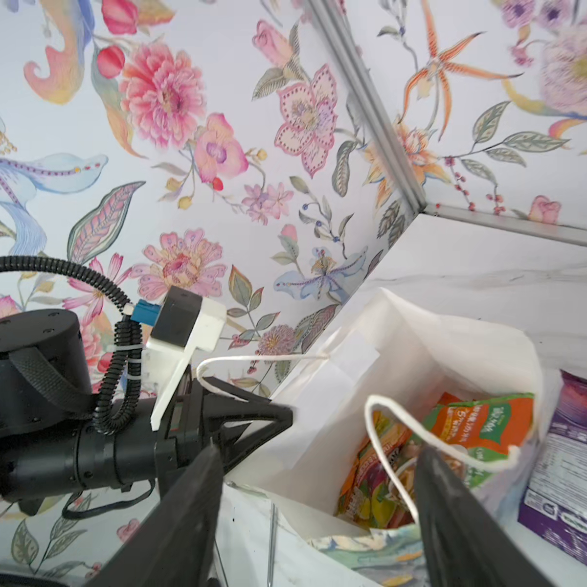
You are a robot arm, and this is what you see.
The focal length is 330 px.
Right or left: which direction should I push the bag near (404, 353) to widen its gap from the photo's centre line? right
Would a gripper starting at the left edge of the image have more or less risk of hitting the bag near (404, 353) than one at the right edge? less
